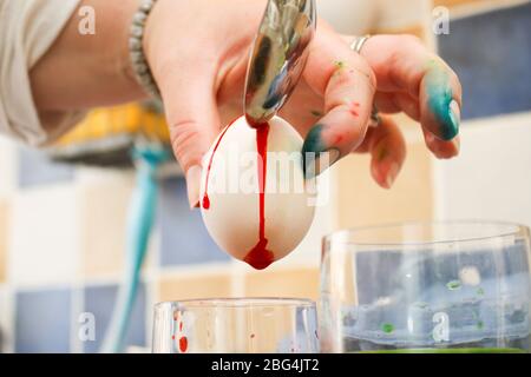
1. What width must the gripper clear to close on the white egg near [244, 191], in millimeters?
46 millimeters
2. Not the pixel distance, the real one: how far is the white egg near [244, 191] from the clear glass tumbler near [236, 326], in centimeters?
6 centimeters
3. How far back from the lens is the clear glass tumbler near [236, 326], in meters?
0.50 meters
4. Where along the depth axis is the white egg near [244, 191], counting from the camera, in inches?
19 inches
